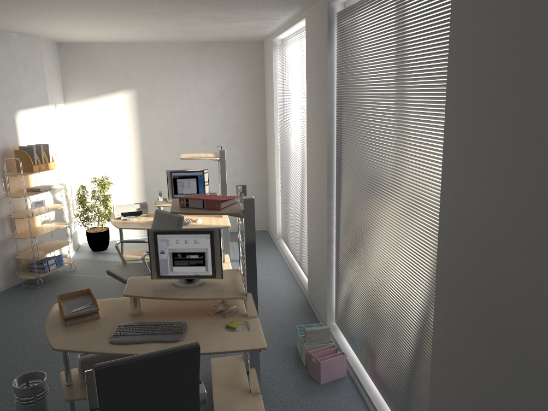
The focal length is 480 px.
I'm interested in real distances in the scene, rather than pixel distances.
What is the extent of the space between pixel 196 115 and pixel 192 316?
472 cm

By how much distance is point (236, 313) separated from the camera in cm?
337

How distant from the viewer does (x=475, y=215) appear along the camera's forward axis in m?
2.04

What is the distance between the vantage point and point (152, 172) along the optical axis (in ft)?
24.9

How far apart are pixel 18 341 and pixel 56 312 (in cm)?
149

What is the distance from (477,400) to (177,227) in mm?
3345

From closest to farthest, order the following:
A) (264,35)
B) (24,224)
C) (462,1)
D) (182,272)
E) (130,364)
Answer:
(462,1) → (130,364) → (182,272) → (24,224) → (264,35)

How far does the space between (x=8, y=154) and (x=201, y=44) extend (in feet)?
10.3

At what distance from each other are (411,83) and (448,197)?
0.79m

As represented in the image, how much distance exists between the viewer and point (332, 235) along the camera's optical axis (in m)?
4.43

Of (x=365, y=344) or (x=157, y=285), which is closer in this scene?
(x=157, y=285)

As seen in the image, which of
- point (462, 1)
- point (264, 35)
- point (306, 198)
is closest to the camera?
point (462, 1)

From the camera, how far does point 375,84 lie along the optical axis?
10.6ft

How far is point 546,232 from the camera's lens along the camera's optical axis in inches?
64.1

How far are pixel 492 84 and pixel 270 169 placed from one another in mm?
5727

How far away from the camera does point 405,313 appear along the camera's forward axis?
2.98m

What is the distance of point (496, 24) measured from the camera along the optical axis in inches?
71.8

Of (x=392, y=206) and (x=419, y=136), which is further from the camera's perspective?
(x=392, y=206)

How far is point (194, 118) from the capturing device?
750 centimetres

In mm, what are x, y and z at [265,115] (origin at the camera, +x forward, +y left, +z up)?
(7672, 130, 1431)

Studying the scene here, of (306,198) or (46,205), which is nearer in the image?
(306,198)

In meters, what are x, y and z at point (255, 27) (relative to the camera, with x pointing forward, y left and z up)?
(5.85, 0.22, 2.15)

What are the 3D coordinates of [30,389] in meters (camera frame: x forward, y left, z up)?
(3.21, 1.61, -1.22)
